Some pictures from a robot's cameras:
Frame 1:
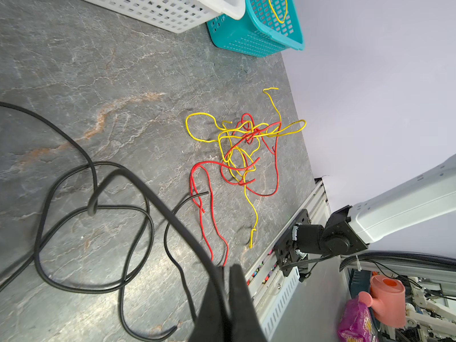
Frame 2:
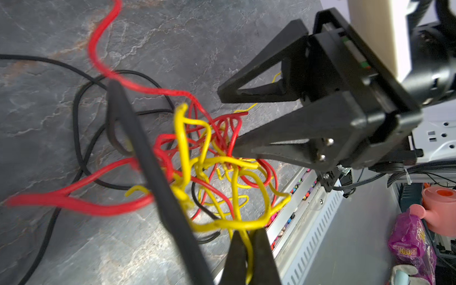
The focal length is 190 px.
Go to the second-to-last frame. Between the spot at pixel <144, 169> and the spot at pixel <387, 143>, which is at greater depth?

the spot at pixel <387, 143>

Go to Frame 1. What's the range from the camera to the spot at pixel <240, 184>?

about 14.3 inches

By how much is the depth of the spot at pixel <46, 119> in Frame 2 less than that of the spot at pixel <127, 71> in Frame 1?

2.8 inches

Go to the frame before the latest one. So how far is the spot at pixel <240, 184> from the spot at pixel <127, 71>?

about 9.5 inches

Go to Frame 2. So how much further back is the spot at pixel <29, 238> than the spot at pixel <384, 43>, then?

about 2.5 inches

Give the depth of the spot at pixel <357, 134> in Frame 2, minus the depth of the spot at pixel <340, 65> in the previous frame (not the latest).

-19.8 inches

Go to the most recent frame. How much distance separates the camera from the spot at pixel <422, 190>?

about 23.9 inches

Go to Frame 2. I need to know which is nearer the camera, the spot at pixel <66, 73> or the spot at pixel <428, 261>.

the spot at pixel <66, 73>

